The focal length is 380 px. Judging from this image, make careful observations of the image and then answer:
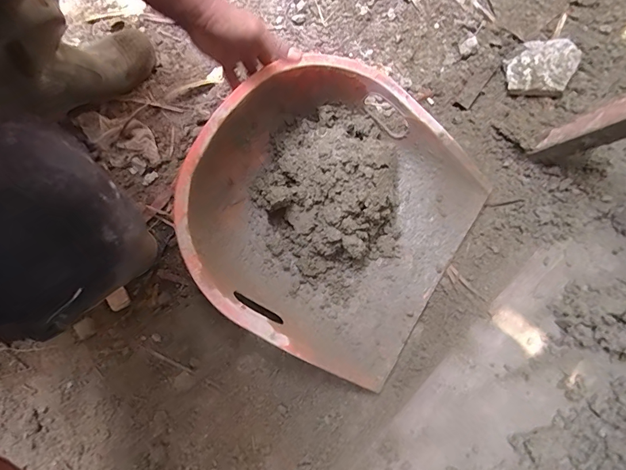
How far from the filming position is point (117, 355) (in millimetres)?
588

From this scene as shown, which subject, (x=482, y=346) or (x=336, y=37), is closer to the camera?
(x=482, y=346)

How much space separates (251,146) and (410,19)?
0.433m

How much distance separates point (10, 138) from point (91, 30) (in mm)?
648

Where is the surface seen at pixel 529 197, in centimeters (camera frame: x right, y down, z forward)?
(37.6, -6.5, 65.2)

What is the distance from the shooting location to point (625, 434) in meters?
0.515

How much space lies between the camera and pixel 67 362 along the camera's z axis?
23.29 inches

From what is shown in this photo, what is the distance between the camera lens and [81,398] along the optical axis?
0.581 metres

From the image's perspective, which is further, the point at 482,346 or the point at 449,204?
the point at 449,204

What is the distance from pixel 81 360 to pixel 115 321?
0.267ft

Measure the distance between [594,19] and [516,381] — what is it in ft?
2.328

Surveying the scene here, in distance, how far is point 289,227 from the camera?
0.615 m

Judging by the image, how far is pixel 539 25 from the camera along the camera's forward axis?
0.739m

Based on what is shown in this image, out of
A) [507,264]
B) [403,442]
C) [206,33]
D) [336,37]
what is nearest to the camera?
[206,33]

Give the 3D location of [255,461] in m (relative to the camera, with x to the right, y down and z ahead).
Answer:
(-0.085, 0.337, 0.561)

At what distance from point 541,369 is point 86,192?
2.050ft

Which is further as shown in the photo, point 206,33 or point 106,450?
point 106,450

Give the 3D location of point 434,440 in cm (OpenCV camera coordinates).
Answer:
(17.6, 29.7, 54.3)

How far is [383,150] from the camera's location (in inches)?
22.66

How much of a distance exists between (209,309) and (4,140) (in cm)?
42.6

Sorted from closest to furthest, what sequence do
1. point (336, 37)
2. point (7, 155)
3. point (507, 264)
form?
point (7, 155), point (507, 264), point (336, 37)

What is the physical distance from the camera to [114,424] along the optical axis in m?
0.570

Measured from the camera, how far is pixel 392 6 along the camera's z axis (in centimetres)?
75.1
